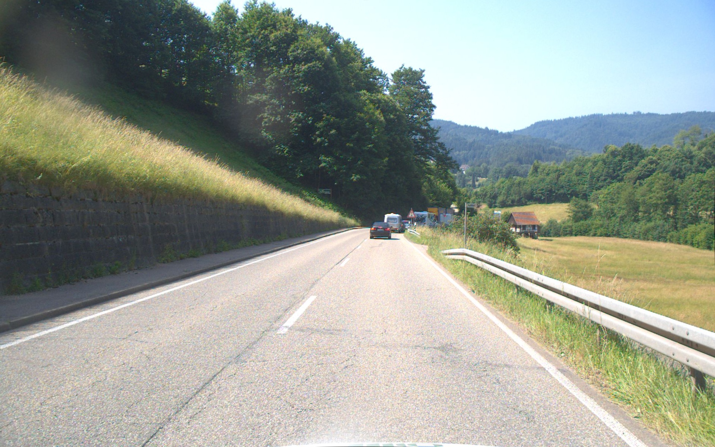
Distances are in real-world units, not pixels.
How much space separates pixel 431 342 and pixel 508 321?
2247 millimetres

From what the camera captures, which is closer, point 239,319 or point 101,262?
point 239,319

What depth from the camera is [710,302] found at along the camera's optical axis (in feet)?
189

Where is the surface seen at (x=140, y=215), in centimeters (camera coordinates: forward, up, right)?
(1708, 12, -635)

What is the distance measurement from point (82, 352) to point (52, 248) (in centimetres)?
612

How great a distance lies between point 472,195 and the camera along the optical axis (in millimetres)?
23246

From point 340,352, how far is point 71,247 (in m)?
8.55

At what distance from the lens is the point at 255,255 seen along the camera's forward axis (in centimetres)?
2399

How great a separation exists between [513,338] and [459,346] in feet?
3.24

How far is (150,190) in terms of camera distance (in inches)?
701

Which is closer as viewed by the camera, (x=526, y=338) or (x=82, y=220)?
(x=526, y=338)

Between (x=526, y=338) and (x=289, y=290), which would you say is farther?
(x=289, y=290)

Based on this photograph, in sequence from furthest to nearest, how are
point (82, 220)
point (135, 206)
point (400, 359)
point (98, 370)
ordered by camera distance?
point (135, 206) > point (82, 220) > point (400, 359) > point (98, 370)

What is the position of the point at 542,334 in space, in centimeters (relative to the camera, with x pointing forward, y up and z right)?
(807, -147, 241)

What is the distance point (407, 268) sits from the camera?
19374mm

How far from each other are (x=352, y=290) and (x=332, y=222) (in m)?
60.1

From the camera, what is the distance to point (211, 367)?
630 cm

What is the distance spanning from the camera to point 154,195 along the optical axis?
18.1 metres

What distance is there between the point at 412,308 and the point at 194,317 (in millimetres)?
3719

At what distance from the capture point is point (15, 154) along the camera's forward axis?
11.8 meters

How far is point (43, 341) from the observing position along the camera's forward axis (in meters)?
7.52

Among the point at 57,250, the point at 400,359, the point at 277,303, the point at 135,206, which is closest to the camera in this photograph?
the point at 400,359

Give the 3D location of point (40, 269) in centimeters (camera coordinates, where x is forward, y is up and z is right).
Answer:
(1161, -92, -624)
